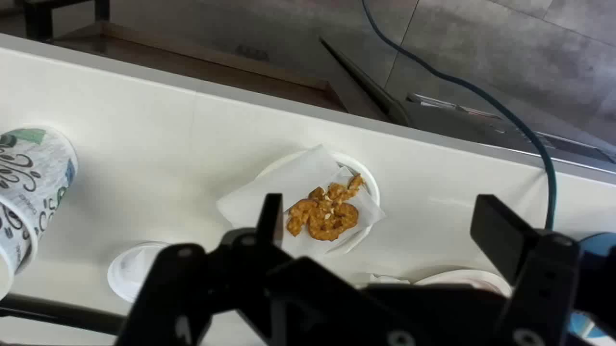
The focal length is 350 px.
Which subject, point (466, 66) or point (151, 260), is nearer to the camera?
point (151, 260)

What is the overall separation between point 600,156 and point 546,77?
3.372 feet

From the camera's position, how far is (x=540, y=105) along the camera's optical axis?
1.435m

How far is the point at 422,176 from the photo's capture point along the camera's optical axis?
405mm

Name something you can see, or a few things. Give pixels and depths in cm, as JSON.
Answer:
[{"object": "pretzel plate", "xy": [371, 192], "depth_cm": 39.2}]

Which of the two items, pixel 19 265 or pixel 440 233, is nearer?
pixel 19 265

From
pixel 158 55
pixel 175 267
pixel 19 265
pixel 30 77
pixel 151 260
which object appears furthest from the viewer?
pixel 158 55

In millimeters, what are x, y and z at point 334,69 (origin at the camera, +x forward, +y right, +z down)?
(704, 47, -210)

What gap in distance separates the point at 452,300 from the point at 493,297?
0.011m

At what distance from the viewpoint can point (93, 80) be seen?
309 millimetres

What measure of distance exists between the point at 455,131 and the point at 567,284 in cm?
38.5

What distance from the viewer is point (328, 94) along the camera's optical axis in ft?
1.841

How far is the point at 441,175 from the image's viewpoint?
0.408 metres

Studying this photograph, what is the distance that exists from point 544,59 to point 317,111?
1.367m

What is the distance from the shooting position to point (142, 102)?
1.061ft

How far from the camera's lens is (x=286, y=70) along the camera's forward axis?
0.562 meters

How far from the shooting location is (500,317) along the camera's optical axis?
73 mm

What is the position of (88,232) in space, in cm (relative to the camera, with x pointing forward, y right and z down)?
(38.9, -24.5, 6.4)
